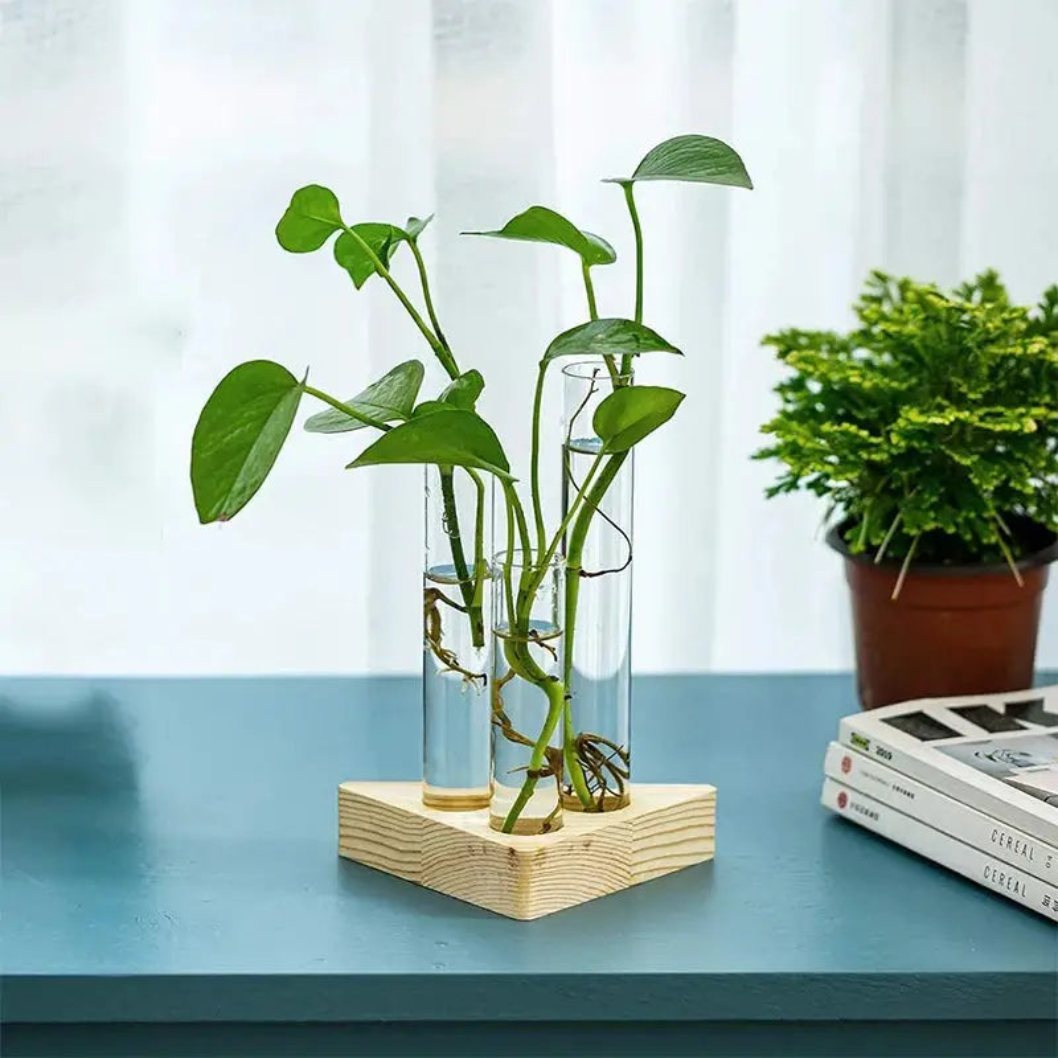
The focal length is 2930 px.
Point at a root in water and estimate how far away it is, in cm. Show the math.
Location: (438, 635)
Edge pixels: (425, 589), (471, 685)
Apparent size = √((471 − 425)² + (685 − 589)²) = 106 px
Physical size ≈ 4.8 cm
Distance = focal length × physical size / apparent size = 2930 × 4.8 / 106 = 132.7 cm
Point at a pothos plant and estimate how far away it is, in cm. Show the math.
Location: (455, 415)
Edge pixels: (508, 828), (667, 140)
Apparent size = √((667 − 508)² + (828 − 140)²) = 706 px
Physical size ≈ 29.9 cm
Distance = focal length × physical size / apparent size = 2930 × 29.9 / 706 = 124.1 cm
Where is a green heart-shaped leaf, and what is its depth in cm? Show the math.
Location: (441, 443)
Edge pixels: (349, 464), (500, 445)
Apparent size = √((500 − 349)² + (464 − 445)²) = 152 px
Physical size ≈ 6.2 cm
Distance = focal length × physical size / apparent size = 2930 × 6.2 / 152 = 119.5 cm
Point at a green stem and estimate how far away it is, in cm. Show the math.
Location: (537, 462)
Edge pixels: (537, 556), (541, 361)
Apparent size = √((541 − 537)² + (556 − 361)²) = 195 px
Physical size ≈ 8.3 cm
Distance = focal length × physical size / apparent size = 2930 × 8.3 / 195 = 124.7 cm
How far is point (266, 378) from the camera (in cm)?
118.4
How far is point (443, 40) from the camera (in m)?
1.714
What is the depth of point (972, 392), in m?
1.451
